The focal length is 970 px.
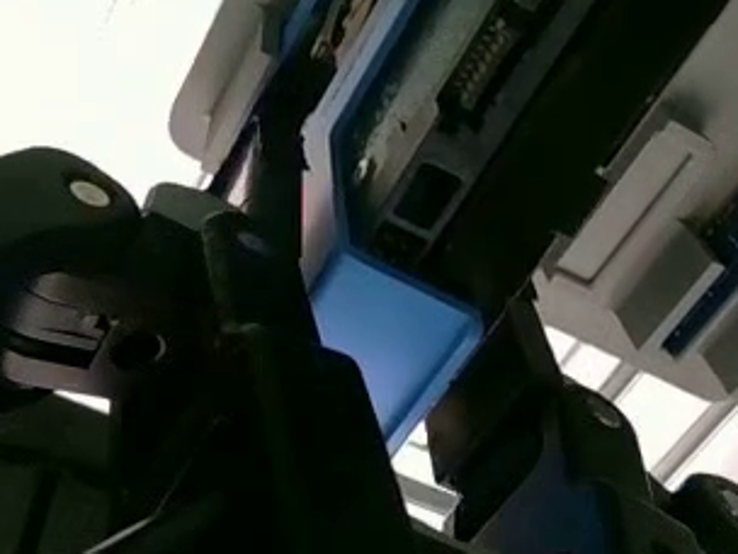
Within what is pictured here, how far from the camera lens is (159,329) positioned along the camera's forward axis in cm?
10.8

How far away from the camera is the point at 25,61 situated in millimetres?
258

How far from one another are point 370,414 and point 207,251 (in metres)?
0.032

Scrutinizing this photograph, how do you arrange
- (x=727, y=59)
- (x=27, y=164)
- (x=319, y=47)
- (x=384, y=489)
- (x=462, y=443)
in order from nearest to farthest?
(x=384, y=489)
(x=27, y=164)
(x=462, y=443)
(x=319, y=47)
(x=727, y=59)

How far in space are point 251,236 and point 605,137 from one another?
44mm

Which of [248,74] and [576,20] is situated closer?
[576,20]

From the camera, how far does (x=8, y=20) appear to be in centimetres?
25.2

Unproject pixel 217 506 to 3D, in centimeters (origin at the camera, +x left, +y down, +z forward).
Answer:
(1.3, 2.0, 8.2)

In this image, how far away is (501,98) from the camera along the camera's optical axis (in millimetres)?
112

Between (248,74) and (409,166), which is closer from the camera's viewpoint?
(409,166)

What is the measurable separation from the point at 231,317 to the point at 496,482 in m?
0.046

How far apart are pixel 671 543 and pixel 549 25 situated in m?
0.056

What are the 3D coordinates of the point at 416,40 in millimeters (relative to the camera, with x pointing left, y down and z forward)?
(-6, -32, 132)

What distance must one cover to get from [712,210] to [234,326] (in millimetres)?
224

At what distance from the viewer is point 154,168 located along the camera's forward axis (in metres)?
0.277

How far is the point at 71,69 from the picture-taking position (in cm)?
26.1

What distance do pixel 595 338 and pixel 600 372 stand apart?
0.022m

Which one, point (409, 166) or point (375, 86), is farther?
point (375, 86)

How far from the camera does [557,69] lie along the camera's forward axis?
0.111m

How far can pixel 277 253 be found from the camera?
11.8 centimetres

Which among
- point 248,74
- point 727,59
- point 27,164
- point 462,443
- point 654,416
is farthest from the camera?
point 654,416

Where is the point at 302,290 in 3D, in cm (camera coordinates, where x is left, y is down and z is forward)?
(0.8, 0.2, 11.1)

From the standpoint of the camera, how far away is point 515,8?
0.354ft
